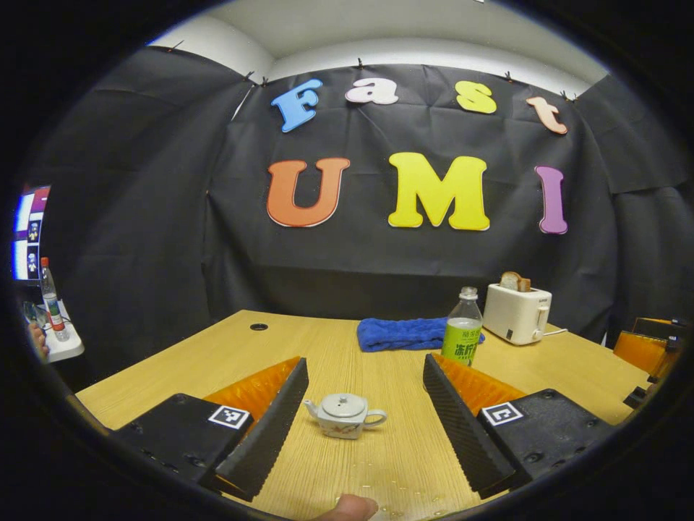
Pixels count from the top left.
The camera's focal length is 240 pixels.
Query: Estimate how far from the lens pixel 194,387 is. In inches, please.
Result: It's about 10.3 inches away.
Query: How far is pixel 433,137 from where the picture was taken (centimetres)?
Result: The camera is 63.0 centimetres from pixel 433,137.
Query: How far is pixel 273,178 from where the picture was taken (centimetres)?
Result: Around 73.1 centimetres.
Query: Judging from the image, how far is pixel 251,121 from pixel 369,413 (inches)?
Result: approx 44.1 inches
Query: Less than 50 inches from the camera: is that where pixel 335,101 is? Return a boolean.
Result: True
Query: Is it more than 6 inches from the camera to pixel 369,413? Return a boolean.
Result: True
